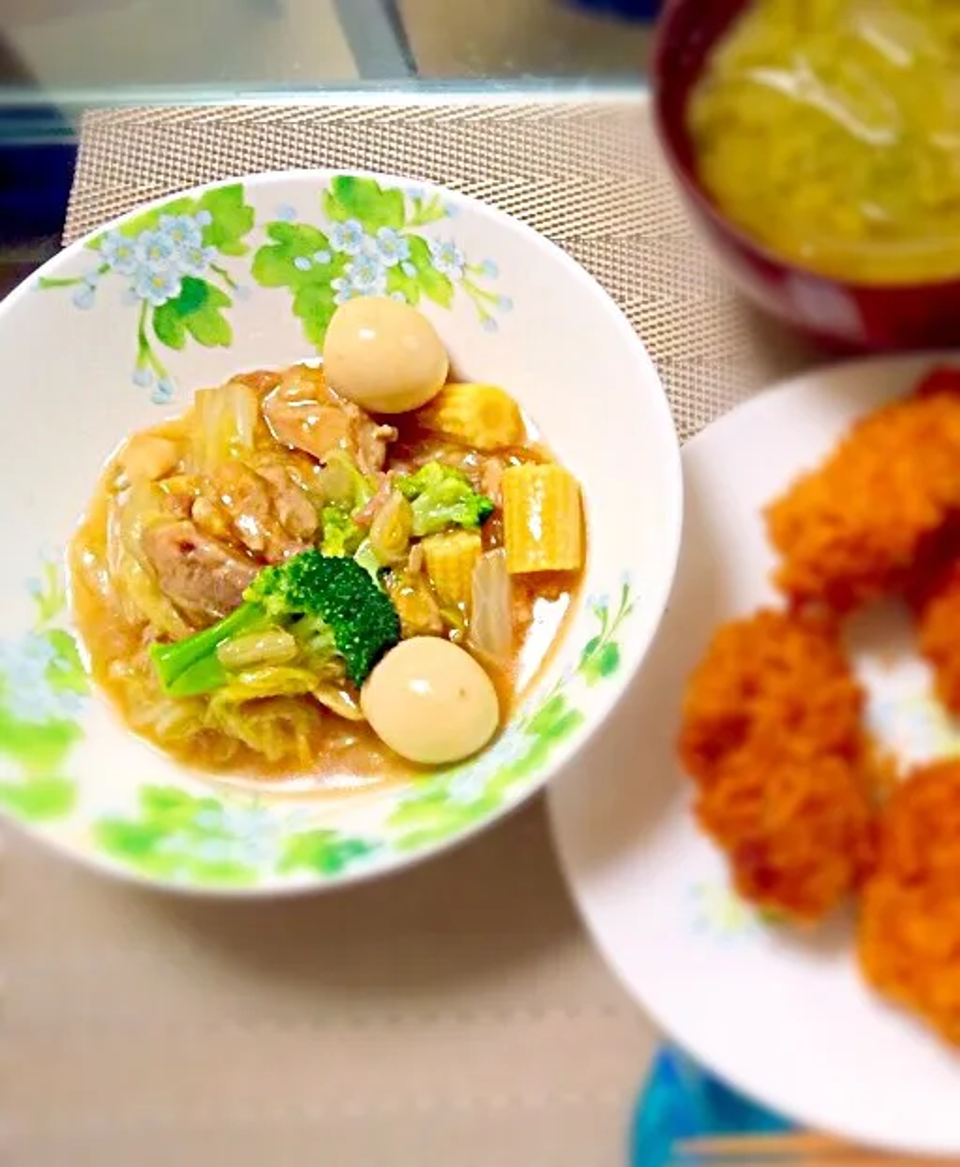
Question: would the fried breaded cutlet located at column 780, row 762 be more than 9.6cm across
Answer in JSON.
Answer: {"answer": false}

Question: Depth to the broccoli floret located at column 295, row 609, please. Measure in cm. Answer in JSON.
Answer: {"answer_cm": 44.9}

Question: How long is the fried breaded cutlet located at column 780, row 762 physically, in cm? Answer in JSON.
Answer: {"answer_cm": 6.7}

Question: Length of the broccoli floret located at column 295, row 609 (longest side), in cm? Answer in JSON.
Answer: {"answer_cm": 5.7}

